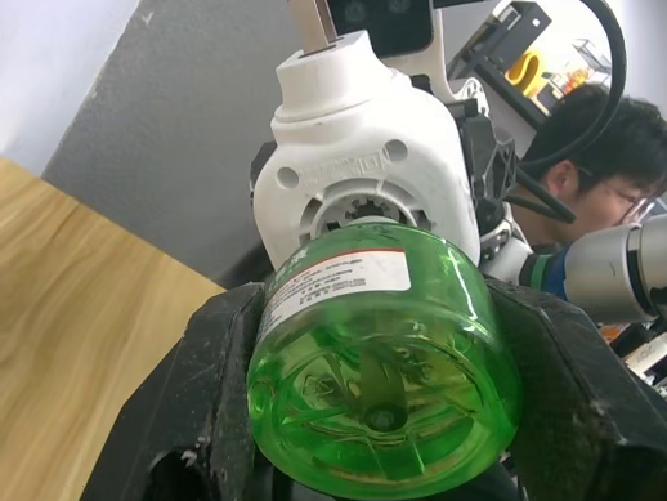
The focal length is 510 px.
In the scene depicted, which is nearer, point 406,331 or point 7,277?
point 406,331

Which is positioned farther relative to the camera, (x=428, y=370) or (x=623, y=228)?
(x=623, y=228)

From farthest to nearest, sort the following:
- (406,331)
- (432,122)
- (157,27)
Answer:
(157,27) → (432,122) → (406,331)

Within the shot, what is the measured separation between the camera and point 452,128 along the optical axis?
0.427 feet

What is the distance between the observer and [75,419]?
0.352 m

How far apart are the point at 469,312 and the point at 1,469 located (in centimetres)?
33.3

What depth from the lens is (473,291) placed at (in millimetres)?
81

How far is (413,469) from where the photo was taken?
0.275 feet

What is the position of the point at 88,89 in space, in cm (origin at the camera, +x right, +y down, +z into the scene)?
(-32.2, -21.1, 66.4)

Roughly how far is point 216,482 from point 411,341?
3.1 cm

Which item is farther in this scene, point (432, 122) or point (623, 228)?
point (623, 228)

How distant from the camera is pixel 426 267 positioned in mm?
81

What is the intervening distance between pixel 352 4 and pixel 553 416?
151 millimetres

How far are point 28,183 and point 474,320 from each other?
0.551 m

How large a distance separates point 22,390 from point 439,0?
349mm

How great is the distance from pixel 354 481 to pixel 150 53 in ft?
2.262

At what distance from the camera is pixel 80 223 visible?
1.690ft

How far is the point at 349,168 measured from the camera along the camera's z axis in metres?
0.114

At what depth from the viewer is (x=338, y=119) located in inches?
4.41

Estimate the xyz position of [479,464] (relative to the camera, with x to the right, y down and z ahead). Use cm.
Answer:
(2.3, 3.4, 8.1)

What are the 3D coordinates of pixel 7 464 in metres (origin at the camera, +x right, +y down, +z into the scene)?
(-0.196, 0.128, 0.300)

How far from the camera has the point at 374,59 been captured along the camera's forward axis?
0.125 m

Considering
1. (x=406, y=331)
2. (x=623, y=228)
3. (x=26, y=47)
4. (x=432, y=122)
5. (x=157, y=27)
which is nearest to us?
(x=406, y=331)
